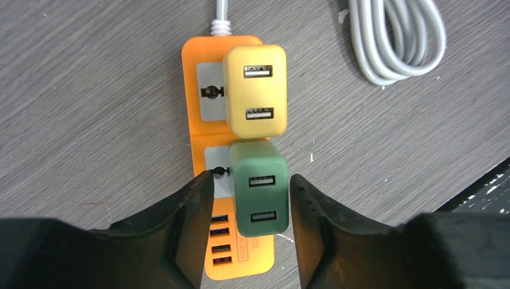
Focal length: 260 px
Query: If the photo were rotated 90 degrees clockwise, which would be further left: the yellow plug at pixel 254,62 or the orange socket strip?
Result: the orange socket strip
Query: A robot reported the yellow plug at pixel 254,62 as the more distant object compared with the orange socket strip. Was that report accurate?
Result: no
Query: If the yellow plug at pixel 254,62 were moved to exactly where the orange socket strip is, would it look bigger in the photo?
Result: no
